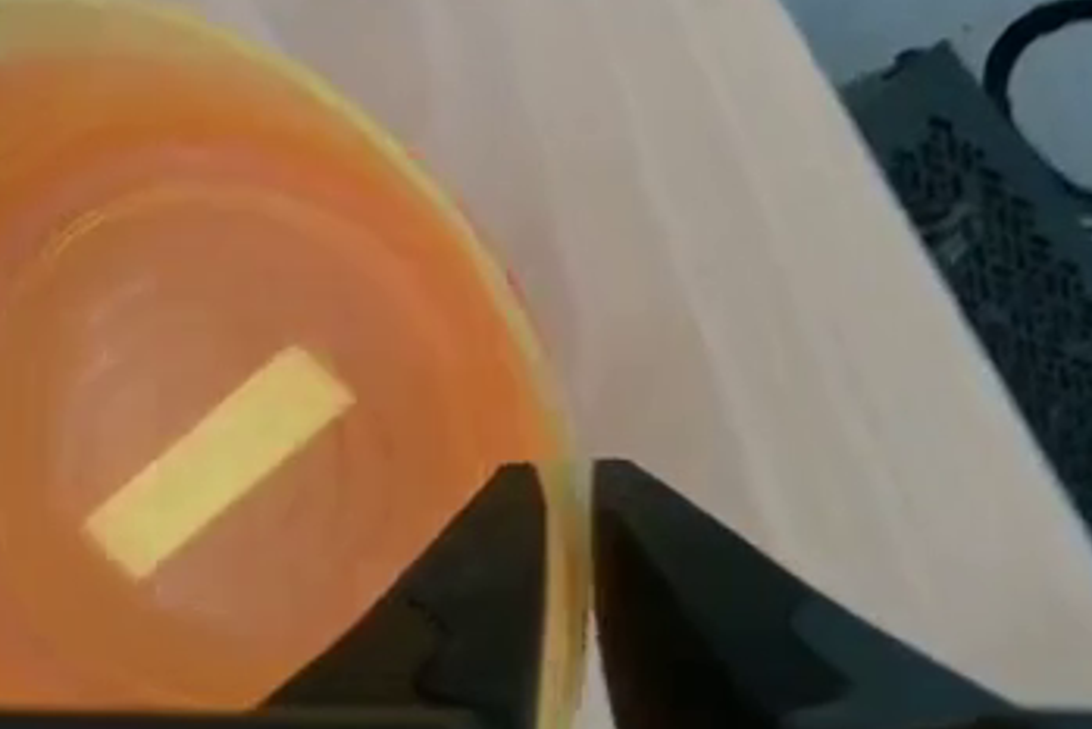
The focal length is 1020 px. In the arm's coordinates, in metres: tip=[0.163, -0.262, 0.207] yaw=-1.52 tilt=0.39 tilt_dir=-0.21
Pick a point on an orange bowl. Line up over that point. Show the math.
Orange bowl: pixel (70, 380)
Where the gripper would land: (477, 439)
Error right in the picture ≈ -0.069 m
Error up in the picture ≈ 0.011 m
Picture right, in the arm's axes = (cos(yaw), sin(yaw)) = (cos(-1.52), sin(-1.52)) = (0.051, -0.999)
Picture up, in the arm's axes = (-sin(yaw), cos(yaw)) = (0.999, 0.051)
Move = error right × picture right + error up × picture up = -0.069 × (0.051, -0.999) + 0.011 × (0.999, 0.051) = (0.007, 0.069) m
Target = tip + move = (0.163, -0.262) + (0.007, 0.069) = (0.170, -0.193) m
Length of the move = √(0.007² + 0.069²) = 0.069 m
Lined up before the move (within 0.02 m)? 0.069 ≥ 0.02, so no
